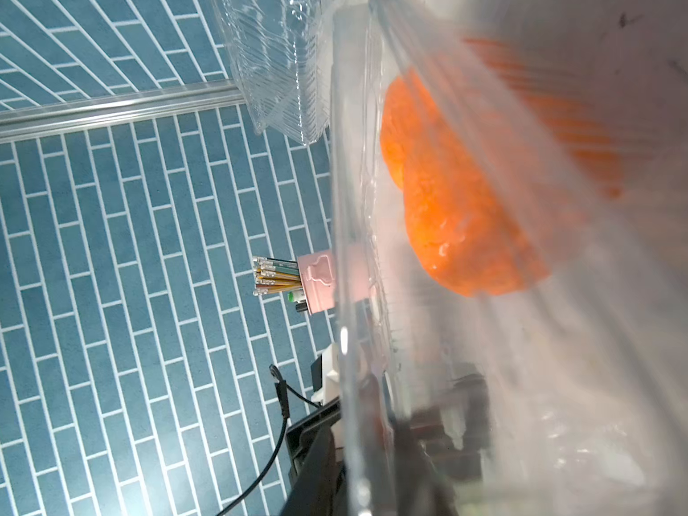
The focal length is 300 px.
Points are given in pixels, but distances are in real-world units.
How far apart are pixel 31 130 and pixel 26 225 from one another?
0.163 metres

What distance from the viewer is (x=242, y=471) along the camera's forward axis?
59.7cm

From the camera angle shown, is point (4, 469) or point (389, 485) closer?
point (389, 485)

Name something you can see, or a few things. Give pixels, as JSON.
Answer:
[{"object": "oranges", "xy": [458, 211]}]

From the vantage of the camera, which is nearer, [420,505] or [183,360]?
[420,505]

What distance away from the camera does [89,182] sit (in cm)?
59.8

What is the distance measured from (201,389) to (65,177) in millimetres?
457

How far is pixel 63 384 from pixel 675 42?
823mm

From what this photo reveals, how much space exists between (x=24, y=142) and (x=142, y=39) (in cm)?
32.4

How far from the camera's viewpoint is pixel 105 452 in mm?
571

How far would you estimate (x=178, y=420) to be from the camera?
58.9cm

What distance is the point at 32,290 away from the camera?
57.5 cm

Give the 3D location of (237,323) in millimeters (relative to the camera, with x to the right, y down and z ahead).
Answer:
(-212, 125, 613)

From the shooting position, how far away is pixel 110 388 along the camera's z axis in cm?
57.8

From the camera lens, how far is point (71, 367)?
57.3 cm

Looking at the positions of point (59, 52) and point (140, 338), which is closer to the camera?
point (59, 52)

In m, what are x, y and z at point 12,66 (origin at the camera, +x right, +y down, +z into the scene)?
(-0.494, -0.267, 0.477)

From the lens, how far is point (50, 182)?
590 millimetres
